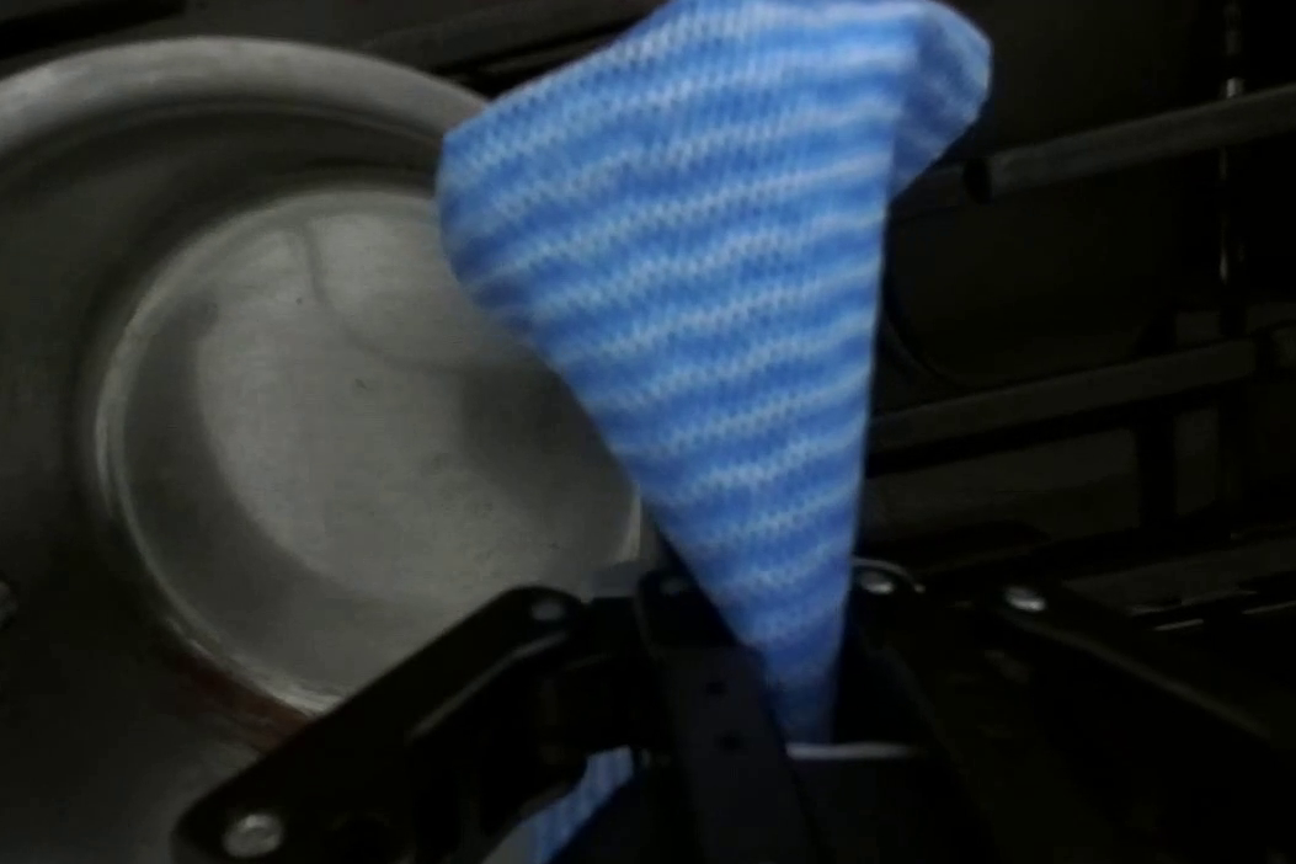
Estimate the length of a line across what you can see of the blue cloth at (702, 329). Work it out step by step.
True size ≈ 5.5 cm
Edge pixels: (454, 268), (870, 371)
Apparent size = √((870 - 454)² + (371 - 268)²) = 429 px
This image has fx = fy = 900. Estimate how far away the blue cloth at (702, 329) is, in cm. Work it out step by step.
Depth = focal length · true size / apparent size = 900 · 5.5 / 429 = 11.5 cm
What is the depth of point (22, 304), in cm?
16.4
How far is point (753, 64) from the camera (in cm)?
10.3
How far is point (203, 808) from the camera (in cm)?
8.7
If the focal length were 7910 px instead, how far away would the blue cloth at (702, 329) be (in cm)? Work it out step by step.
Depth = focal length · true size / apparent size = 7910 · 5.5 / 429 = 101.4 cm
